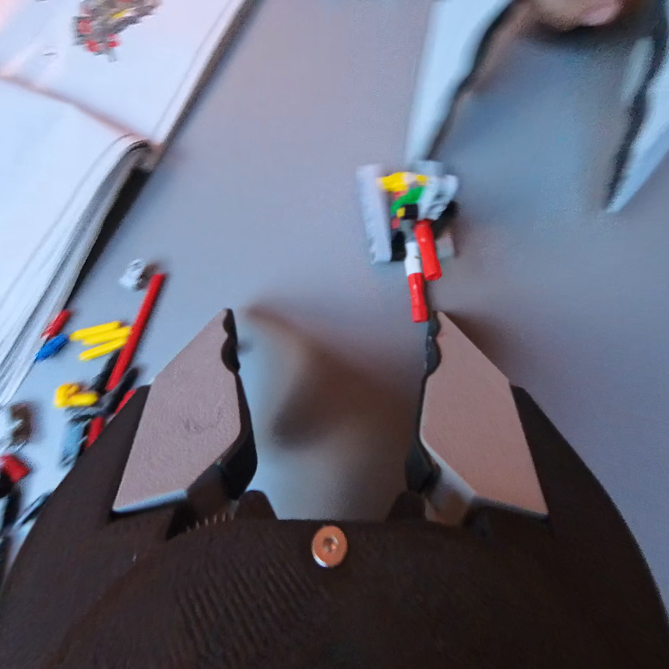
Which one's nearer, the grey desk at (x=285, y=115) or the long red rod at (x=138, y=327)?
long red rod

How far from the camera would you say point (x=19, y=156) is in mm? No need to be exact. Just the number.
165

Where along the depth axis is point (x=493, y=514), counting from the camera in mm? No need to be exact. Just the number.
58

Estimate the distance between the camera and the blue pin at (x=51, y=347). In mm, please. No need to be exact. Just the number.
151

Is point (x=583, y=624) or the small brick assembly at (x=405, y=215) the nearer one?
point (x=583, y=624)

